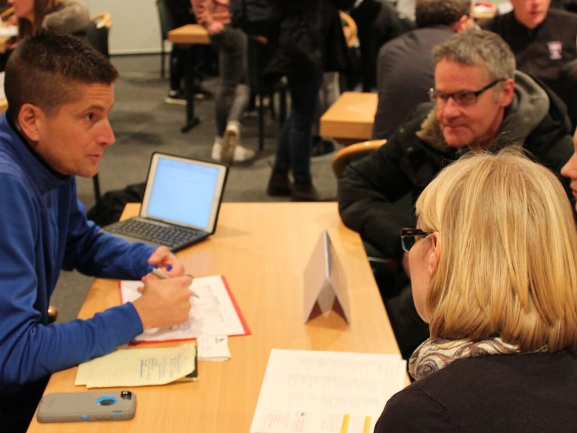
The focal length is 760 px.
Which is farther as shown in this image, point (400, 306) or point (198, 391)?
point (400, 306)

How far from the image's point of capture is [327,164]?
5.12m

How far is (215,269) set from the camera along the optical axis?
194 cm

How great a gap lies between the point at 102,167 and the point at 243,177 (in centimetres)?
99

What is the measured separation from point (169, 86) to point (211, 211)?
5.55m

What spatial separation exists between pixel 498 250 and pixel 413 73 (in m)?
2.39

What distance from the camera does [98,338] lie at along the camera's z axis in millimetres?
1477

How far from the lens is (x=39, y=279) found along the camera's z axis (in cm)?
157

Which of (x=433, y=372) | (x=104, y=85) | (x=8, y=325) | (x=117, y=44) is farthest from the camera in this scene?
(x=117, y=44)

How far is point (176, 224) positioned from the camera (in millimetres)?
2172

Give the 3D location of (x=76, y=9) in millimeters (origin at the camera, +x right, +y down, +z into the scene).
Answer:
(-1237, -1207, 4443)

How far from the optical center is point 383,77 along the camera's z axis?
133 inches

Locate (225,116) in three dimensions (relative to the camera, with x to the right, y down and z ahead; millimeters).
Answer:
(-420, -666, 5072)

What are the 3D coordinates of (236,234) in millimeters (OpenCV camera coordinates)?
(-148, 51, 2159)

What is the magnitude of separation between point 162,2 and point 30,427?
6.18 meters

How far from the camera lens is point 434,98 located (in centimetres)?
226

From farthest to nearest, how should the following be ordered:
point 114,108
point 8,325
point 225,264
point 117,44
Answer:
point 117,44, point 114,108, point 225,264, point 8,325

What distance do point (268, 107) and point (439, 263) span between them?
5653 mm

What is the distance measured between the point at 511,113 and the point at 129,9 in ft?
24.4

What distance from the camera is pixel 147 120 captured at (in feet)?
20.6

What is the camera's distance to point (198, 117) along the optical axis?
20.5 feet

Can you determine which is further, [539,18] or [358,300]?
[539,18]

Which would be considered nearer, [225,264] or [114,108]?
[225,264]
